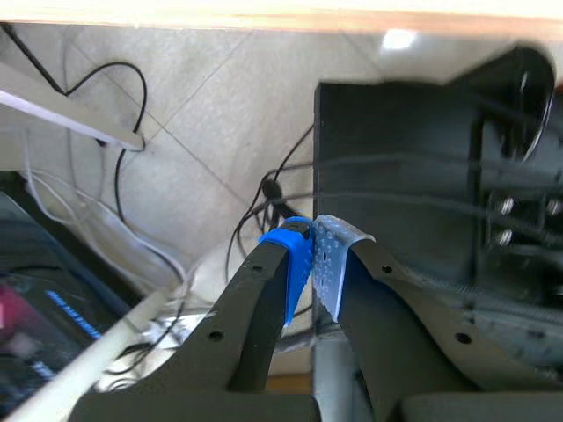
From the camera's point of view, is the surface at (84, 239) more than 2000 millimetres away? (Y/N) N.
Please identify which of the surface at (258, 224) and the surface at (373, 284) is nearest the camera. The surface at (373, 284).
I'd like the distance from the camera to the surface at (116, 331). 533 millimetres.
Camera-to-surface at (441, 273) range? 354 millimetres.
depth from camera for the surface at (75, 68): 796 millimetres.
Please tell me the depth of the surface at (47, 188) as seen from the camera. 815 millimetres.
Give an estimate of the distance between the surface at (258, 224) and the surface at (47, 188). 510 millimetres.
